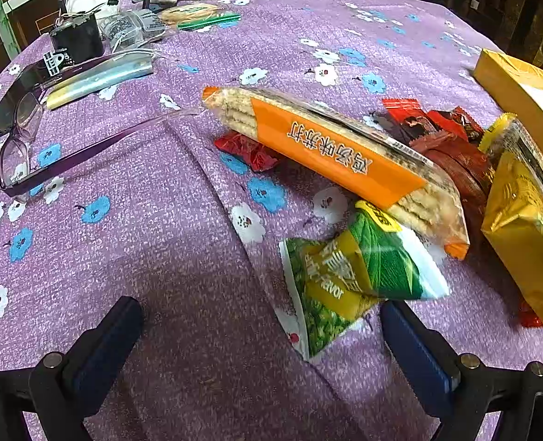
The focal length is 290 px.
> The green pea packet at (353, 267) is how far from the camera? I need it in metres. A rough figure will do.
It's 0.09 m away.
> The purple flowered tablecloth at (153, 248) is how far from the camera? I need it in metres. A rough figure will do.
It's 0.13 m away.
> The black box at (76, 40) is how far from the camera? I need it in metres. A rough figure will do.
It's 0.21 m away.
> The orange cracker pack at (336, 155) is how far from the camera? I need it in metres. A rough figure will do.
It's 0.10 m away.
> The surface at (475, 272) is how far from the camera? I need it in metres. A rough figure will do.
It's 0.12 m away.
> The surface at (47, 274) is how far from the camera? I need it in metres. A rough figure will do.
It's 0.11 m away.
